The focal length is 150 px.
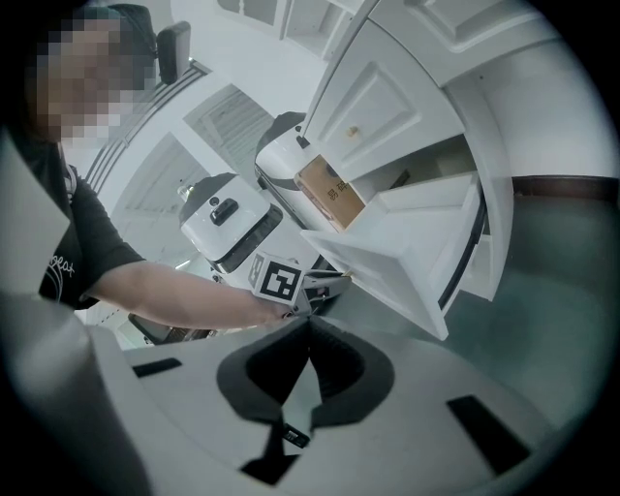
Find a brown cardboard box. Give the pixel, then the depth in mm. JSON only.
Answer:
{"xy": [330, 194], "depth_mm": 589}

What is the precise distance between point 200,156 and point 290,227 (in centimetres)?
140.0

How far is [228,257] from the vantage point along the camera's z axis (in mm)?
732

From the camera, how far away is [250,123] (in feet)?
7.591

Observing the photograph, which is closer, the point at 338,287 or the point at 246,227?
the point at 338,287

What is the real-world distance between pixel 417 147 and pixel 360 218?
0.293 metres

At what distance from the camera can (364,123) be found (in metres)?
0.244

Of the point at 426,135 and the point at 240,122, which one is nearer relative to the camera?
the point at 426,135

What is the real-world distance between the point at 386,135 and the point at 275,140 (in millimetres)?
748

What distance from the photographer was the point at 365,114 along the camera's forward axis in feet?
0.736

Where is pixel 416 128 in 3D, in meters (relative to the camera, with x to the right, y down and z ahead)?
(0.182, -0.202, 0.177)

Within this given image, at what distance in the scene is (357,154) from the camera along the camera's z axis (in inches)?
13.26

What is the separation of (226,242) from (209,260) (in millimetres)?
158

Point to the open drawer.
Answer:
(406, 253)

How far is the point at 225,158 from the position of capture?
2601 millimetres

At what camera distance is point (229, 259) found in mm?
733

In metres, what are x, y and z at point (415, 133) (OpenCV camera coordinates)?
(0.184, -0.199, 0.185)

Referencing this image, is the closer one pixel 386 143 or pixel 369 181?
pixel 386 143

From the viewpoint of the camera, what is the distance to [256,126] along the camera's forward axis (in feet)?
8.206
